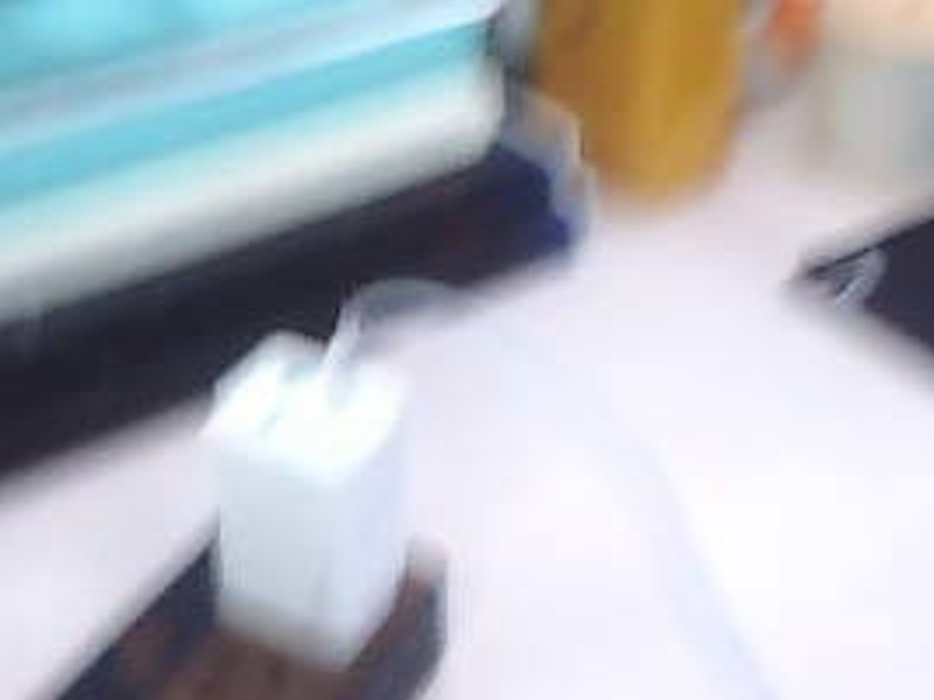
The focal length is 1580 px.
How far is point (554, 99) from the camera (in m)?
0.705
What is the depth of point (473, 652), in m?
0.465
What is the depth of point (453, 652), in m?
0.465
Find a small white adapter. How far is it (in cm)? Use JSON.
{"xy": [309, 428], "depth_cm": 40.0}
